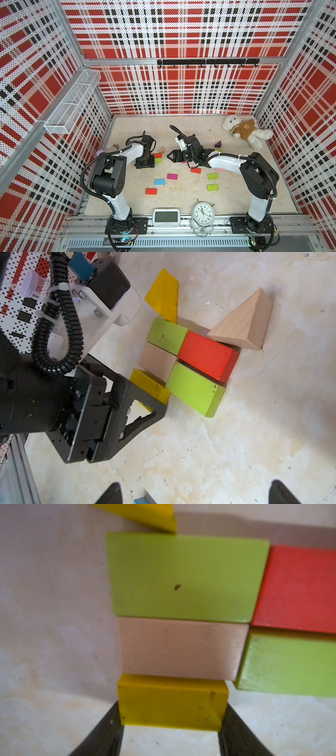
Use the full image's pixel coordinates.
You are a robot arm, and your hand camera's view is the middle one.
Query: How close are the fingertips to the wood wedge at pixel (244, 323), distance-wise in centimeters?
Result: Around 12.7 centimeters.
